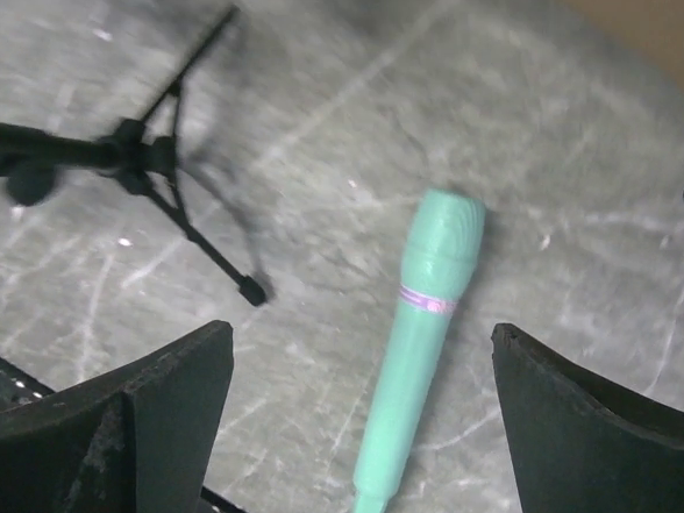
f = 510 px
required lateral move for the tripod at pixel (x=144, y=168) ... left
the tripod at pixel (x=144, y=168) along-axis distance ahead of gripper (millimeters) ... 151
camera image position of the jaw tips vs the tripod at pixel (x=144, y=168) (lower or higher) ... lower
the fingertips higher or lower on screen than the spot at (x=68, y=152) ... lower
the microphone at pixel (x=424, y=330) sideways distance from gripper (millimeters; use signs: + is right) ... 32
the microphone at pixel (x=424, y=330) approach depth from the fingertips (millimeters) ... 86
